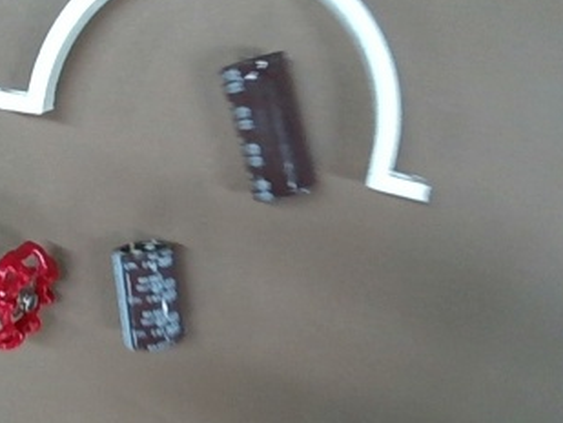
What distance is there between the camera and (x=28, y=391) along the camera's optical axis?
35.1cm

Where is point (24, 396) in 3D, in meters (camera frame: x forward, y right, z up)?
(0.351, -0.134, -0.096)

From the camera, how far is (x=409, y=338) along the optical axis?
356 millimetres

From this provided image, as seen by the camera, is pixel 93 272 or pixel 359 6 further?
pixel 93 272

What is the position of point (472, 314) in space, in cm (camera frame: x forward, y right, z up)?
(35.5, 9.2, -5.1)

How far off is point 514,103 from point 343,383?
0.156 m

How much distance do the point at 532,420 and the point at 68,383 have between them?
23.7 cm

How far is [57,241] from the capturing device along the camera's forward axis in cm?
33.7

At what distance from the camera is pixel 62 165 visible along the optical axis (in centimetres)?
33.1

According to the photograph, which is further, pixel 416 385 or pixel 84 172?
pixel 416 385

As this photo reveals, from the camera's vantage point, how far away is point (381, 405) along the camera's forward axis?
1.186 feet

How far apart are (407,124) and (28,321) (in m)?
0.199

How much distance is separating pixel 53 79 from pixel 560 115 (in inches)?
9.06

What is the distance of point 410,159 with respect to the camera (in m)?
0.339

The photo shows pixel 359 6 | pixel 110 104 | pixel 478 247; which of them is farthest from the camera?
pixel 478 247

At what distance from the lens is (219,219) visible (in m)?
0.340

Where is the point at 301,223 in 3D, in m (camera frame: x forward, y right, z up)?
(0.342, 0.009, -0.006)

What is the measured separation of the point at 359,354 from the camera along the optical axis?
0.356 meters

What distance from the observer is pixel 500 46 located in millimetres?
331

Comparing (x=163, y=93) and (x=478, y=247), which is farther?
(x=478, y=247)

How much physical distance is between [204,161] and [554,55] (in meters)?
0.164

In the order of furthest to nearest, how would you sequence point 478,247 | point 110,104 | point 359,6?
1. point 478,247
2. point 110,104
3. point 359,6

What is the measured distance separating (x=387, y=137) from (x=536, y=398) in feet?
0.519
